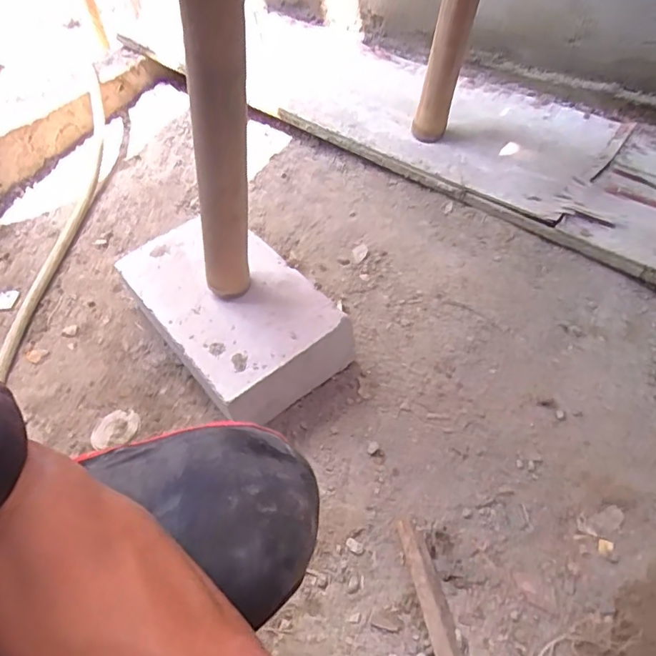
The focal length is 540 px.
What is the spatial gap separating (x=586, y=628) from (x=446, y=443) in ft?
0.794

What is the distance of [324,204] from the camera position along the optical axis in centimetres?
101.5

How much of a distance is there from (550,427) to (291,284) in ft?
1.285

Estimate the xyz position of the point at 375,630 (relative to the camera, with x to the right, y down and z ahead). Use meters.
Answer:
(0.050, 0.318, 0.568)

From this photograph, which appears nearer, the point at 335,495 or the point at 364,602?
the point at 364,602

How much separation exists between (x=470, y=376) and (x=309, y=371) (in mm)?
231

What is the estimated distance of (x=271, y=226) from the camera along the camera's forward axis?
1.003 m

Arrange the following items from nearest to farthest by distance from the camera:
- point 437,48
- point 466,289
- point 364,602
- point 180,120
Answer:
point 364,602 < point 466,289 < point 437,48 < point 180,120

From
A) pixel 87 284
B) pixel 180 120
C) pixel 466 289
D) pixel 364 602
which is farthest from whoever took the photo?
pixel 180 120

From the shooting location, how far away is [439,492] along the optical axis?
2.167 feet

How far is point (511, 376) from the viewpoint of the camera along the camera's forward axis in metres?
0.752

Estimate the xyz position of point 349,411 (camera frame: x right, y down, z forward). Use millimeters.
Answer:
(29, 114, 741)

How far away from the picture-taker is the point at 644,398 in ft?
2.333

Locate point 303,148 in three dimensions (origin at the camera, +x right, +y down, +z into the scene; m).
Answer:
(-0.050, -0.363, 1.096)

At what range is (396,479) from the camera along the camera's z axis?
26.63 inches

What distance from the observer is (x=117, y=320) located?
88.6 centimetres

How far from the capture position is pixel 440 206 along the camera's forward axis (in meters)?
0.927

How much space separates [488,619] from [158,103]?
1250 millimetres

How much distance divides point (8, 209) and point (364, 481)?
36.34 inches

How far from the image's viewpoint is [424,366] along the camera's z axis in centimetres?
77.4

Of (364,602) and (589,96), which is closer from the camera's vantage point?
(364,602)

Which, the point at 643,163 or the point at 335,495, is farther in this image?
the point at 643,163

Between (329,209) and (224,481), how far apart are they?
761mm
